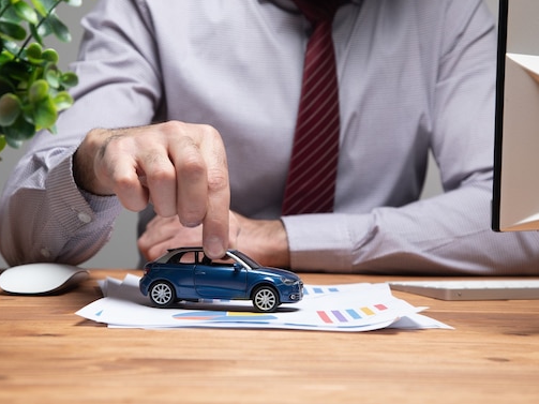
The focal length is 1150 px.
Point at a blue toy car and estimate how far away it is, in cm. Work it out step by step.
Pixel: (216, 280)
Endpoints: (144, 273), (300, 286)
Size in the image = √((300 - 144)² + (286 - 273)²) = 157 px
Actual size ≈ 11.9 cm
Distance = focal length × actual size / size in the image = 1150 × 11.9 / 157 = 87.2 cm
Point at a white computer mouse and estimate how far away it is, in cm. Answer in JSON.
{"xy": [41, 278], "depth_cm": 98.2}
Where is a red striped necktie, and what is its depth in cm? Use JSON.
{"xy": [316, 109], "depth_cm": 143.1}
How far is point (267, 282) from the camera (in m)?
0.859
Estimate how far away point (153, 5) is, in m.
1.468
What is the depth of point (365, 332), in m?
0.812
